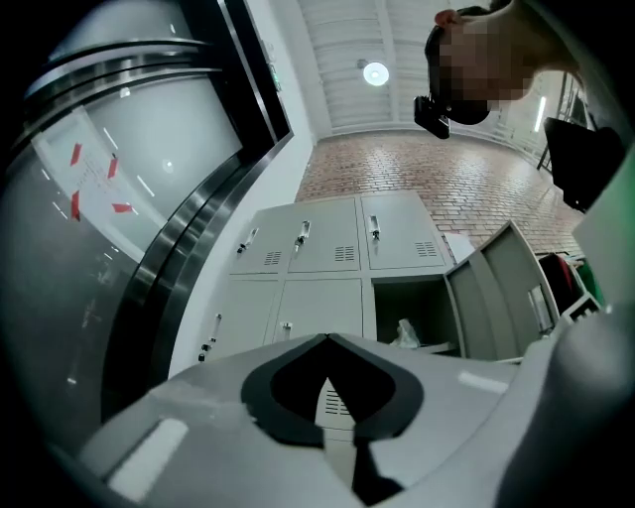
Distance of the spot at (x=286, y=227) from the lens?
(A) 18.2 centimeters
(B) 59.1 centimeters
(C) 32.8 centimeters
B
what is distance of the spot at (x=220, y=342) to the camera
(A) 39.0 centimeters
(B) 163.5 centimeters
(C) 79.8 centimeters
A
Compare the depth of the spot at (x=225, y=272) and the spot at (x=227, y=329); which is closer to the camera?
(A) the spot at (x=225, y=272)
(B) the spot at (x=227, y=329)
B
Report the depth value at the spot at (x=242, y=273).
(A) 51.4 centimeters
(B) 172.5 centimeters
(C) 94.2 centimeters
A
From where the camera stands, is the spot at (x=299, y=231) or the spot at (x=335, y=314) closer?
(A) the spot at (x=299, y=231)
(B) the spot at (x=335, y=314)
B
how far between the spot at (x=227, y=329) and the spot at (x=335, y=314)
(A) 35.1 centimeters
(B) 16.3 centimeters
A
I need the actual distance from the spot at (x=286, y=227) to the spot at (x=220, y=342), not the on-screen one.
(A) 102.3 centimeters
(B) 218.5 centimeters
(C) 47.9 centimeters
C
